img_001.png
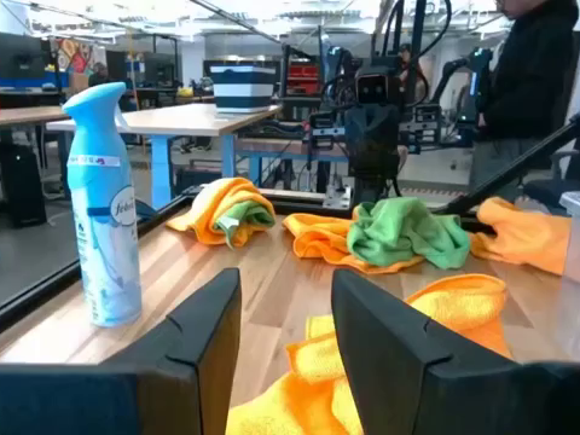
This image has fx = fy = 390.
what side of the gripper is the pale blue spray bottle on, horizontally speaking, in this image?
left

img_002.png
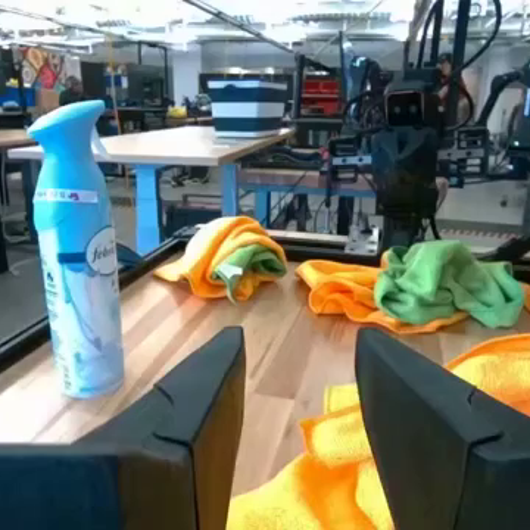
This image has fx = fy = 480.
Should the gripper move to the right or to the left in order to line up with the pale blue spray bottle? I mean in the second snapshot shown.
left

